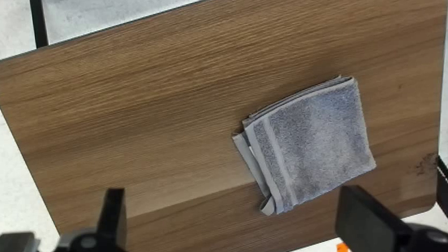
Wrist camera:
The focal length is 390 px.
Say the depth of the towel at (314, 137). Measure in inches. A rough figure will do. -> Somewhere near 24 in.
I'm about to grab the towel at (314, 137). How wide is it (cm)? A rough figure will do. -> Just about 19 cm.
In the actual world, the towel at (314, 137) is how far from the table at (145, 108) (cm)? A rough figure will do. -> About 27 cm apart.
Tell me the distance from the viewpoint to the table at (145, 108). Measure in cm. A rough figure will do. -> Maybe 57 cm.
